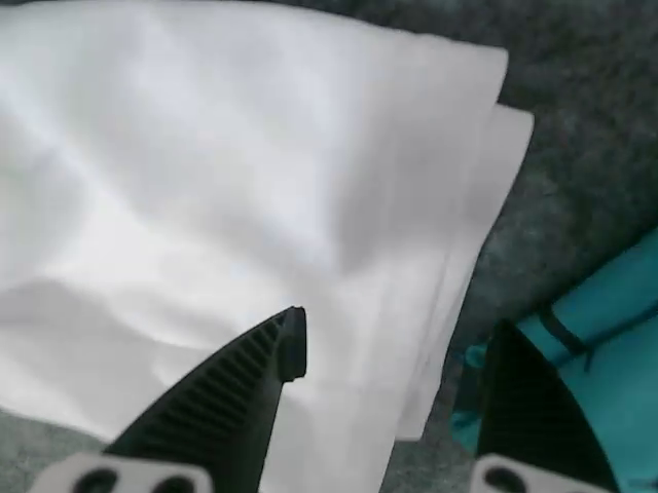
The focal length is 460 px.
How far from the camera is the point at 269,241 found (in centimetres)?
14.3

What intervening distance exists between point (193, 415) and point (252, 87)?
7.9cm

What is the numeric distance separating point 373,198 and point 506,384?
0.061m

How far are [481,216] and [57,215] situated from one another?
0.421ft

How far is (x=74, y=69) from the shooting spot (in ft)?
0.392

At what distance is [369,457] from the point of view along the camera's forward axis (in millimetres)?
200

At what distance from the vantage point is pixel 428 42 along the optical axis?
0.361 ft

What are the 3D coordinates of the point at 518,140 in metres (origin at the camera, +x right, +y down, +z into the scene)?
(0.046, -0.028, 0.120)

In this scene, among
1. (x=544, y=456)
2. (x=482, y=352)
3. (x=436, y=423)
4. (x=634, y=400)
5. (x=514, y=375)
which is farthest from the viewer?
(x=436, y=423)

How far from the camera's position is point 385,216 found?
0.135 metres

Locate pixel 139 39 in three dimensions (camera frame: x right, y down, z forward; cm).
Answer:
(-4.9, -5.1, 11.5)

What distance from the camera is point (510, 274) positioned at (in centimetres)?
14.2

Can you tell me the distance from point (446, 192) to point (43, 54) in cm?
11.1

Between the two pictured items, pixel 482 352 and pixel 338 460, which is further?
pixel 338 460

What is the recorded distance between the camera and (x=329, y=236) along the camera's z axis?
14.0 centimetres

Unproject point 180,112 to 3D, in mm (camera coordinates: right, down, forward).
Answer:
(-42, -36, 124)

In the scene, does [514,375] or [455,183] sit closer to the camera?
[514,375]

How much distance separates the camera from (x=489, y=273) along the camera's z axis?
14.3 cm

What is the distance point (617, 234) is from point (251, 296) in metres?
0.113

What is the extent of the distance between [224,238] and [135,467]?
3.22 inches

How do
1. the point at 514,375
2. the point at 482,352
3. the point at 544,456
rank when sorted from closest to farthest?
the point at 544,456, the point at 514,375, the point at 482,352

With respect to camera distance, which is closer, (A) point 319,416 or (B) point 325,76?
(B) point 325,76

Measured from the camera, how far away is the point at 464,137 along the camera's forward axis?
0.121 metres
